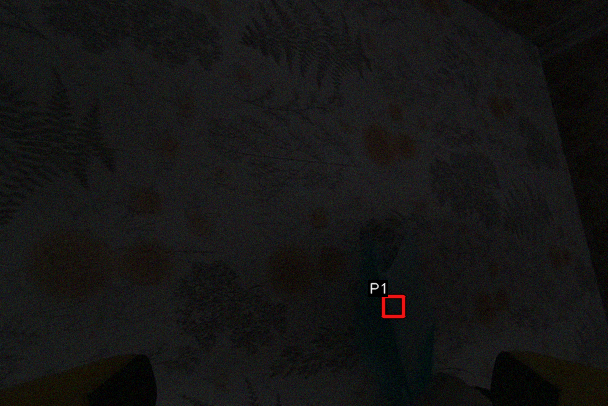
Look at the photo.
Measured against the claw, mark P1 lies right.
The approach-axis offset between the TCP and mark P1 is 22 centimeters.
